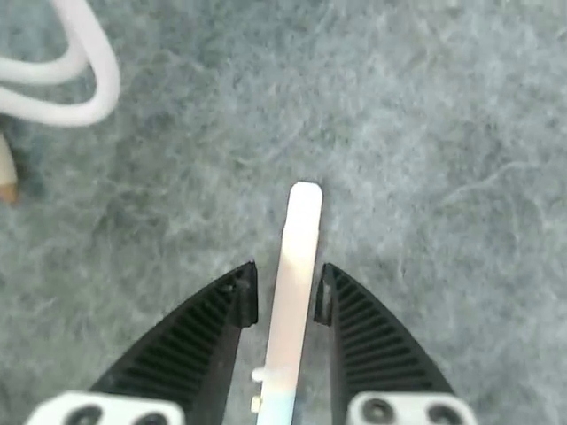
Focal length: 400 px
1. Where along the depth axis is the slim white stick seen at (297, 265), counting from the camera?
14.1 cm.
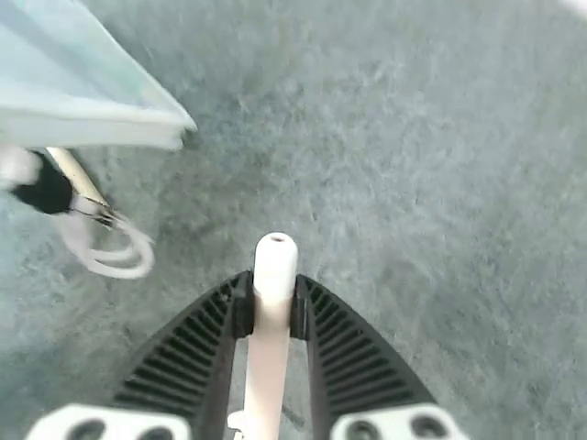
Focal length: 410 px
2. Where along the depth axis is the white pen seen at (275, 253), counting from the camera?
11.9 cm.
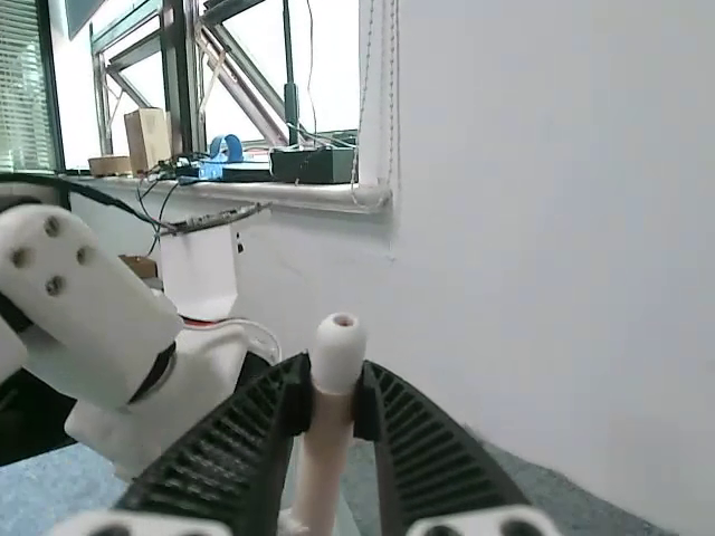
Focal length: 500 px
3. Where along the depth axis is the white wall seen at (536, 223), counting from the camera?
47.5 cm.
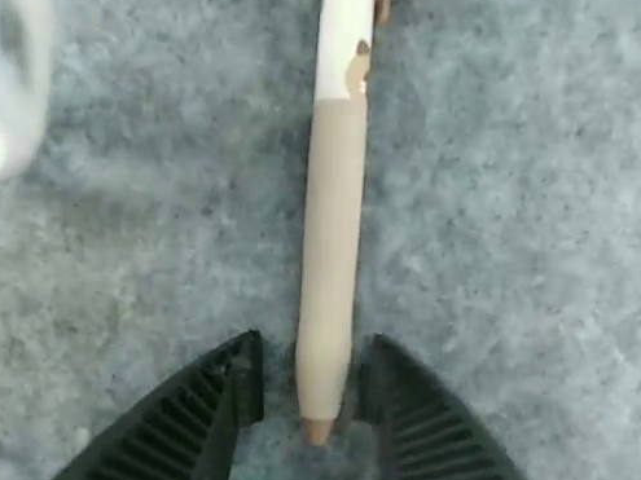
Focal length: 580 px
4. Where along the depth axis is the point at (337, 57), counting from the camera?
11.6 cm.
